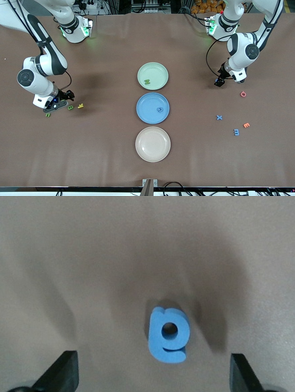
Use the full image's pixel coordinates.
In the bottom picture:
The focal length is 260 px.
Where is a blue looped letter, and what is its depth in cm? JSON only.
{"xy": [159, 339], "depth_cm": 15.1}
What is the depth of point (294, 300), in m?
0.149
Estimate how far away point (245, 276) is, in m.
0.147
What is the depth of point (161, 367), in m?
0.166
